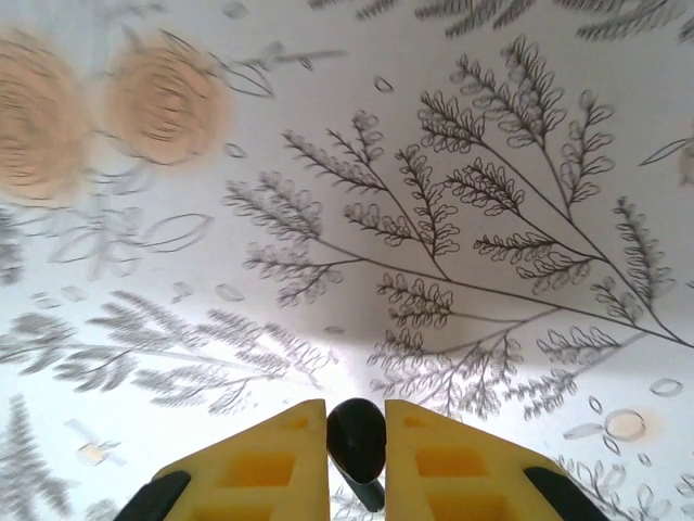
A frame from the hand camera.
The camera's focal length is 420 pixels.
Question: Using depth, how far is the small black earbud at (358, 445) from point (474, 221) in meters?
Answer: about 0.056 meters

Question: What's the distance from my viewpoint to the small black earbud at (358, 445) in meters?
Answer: about 0.093 meters

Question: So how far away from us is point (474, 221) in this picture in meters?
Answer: about 0.097 meters

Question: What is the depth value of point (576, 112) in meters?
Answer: about 0.087 meters

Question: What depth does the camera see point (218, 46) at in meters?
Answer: about 0.094 meters

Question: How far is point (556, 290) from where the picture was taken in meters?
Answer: about 0.099 meters

